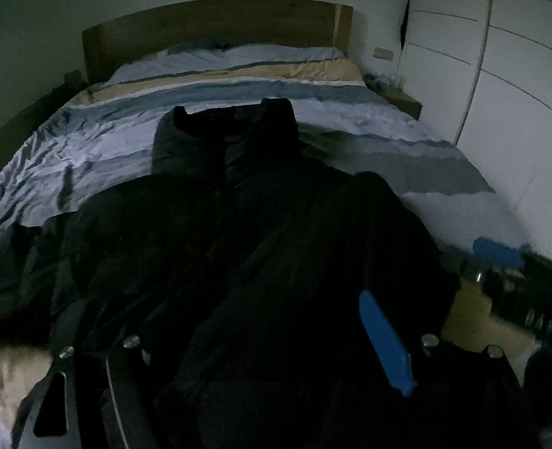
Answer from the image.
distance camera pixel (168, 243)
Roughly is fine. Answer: 30 cm
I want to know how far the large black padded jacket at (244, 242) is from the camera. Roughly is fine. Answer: 31 cm
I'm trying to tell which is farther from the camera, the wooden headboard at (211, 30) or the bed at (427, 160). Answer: The wooden headboard
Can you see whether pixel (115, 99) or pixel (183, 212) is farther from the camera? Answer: Pixel (115, 99)
